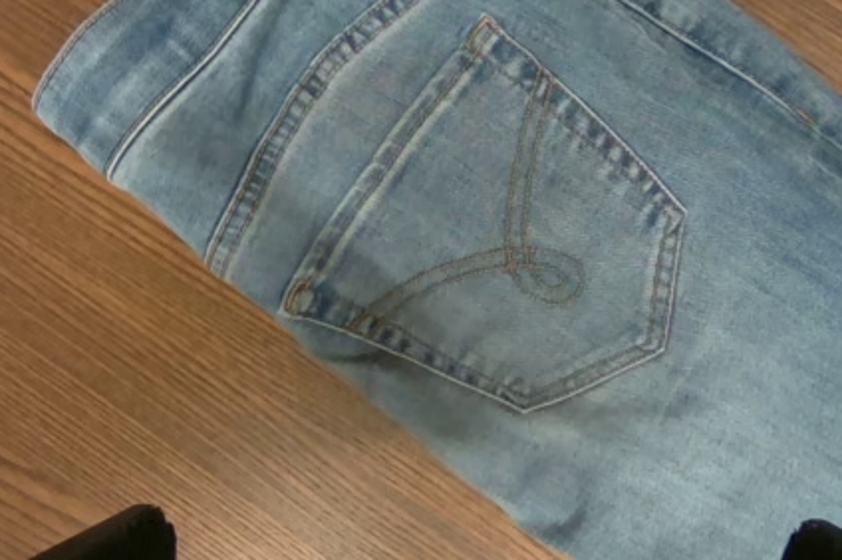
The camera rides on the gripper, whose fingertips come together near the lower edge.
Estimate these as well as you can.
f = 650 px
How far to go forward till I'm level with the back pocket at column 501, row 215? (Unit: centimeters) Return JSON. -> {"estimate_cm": 21}
